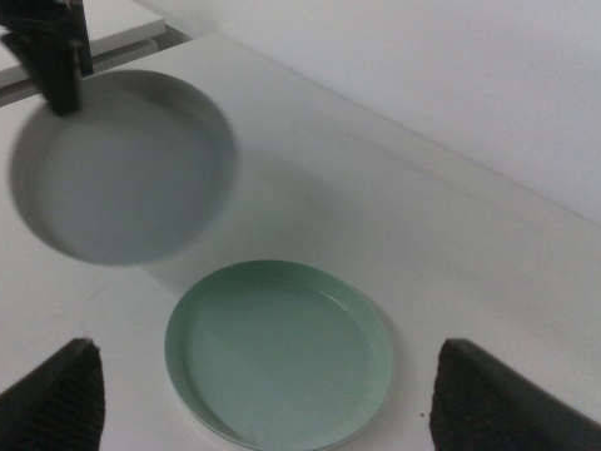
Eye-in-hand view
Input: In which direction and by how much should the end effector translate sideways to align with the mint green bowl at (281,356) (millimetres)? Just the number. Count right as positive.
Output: 26
